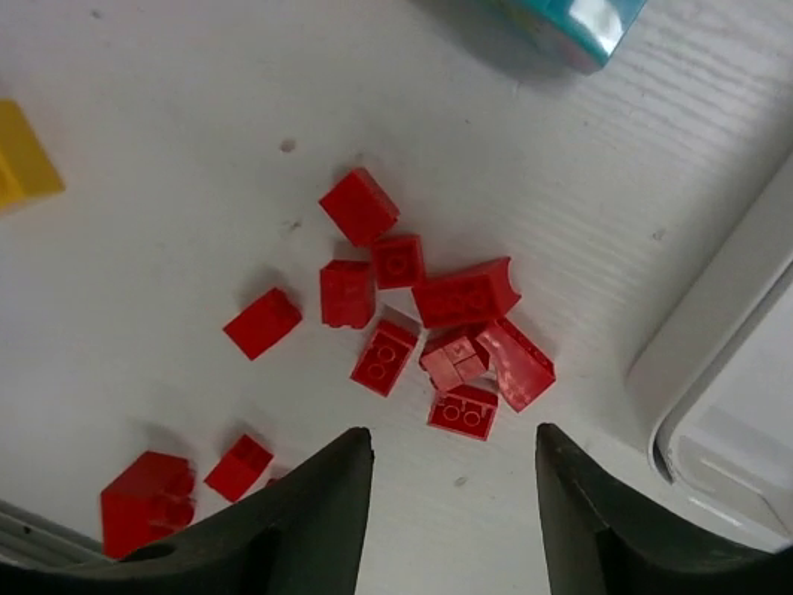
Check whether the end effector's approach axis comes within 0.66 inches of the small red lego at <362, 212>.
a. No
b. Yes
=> a
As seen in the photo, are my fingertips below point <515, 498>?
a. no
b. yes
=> a
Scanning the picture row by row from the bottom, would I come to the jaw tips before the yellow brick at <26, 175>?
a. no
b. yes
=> b
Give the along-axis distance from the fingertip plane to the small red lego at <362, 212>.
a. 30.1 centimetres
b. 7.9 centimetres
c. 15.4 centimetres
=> b
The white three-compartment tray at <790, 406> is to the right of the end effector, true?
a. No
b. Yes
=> b
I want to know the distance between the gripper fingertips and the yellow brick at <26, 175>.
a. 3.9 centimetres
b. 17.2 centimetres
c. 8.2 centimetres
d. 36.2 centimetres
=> b
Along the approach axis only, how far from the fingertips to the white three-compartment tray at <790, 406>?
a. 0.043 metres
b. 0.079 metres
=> a
